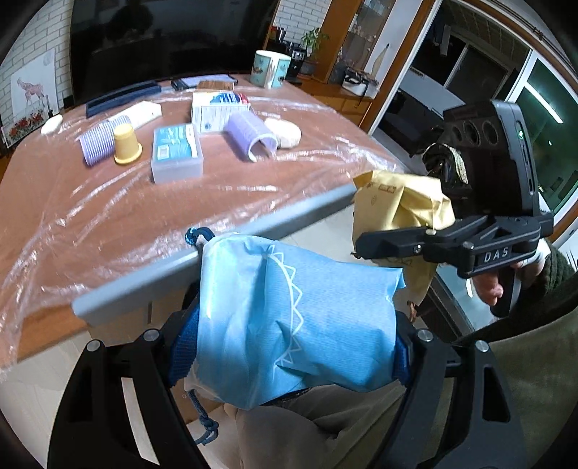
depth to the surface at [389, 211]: 130 millimeters.
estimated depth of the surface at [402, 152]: 2508 millimeters.
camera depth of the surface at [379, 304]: 80 millimeters.
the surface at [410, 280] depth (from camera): 152 millimeters.
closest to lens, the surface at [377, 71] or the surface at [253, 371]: The surface at [253, 371].
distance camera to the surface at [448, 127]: 147 millimeters.
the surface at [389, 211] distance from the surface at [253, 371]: 118 millimeters.
